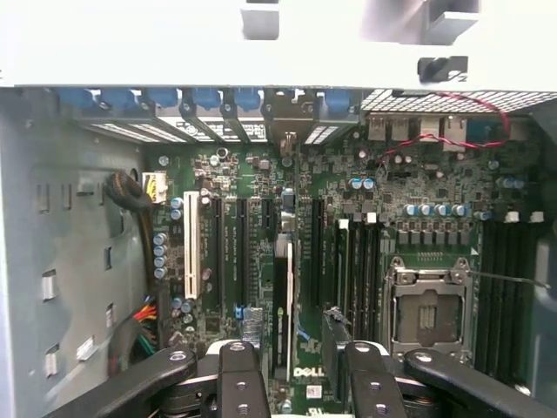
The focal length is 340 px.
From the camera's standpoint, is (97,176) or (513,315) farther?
(513,315)

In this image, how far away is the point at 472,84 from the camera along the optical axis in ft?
0.425

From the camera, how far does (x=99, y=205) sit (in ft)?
0.704

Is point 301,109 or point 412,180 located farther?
point 412,180

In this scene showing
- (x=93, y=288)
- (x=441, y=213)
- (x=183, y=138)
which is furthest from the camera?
(x=441, y=213)

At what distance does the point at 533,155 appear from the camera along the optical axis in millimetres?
281

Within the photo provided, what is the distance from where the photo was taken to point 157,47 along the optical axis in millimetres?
126

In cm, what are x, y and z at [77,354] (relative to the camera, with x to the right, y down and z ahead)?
(-11.2, 8.0, 19.1)

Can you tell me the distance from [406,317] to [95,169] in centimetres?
26.1

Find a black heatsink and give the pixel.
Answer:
(335, 340)

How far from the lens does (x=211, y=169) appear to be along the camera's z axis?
28.0 centimetres

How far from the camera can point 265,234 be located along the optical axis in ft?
0.933

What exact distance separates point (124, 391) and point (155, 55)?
112mm

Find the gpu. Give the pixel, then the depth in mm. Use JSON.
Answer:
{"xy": [283, 300], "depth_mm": 212}

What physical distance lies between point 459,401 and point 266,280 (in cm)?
20.9

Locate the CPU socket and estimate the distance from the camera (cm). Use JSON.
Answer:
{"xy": [426, 314], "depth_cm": 28.9}

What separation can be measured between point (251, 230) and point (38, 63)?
0.608ft

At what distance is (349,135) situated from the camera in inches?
10.81

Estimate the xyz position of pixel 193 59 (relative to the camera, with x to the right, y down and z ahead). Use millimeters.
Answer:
(-31, -57, 127)

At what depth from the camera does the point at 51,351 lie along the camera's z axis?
0.169 meters
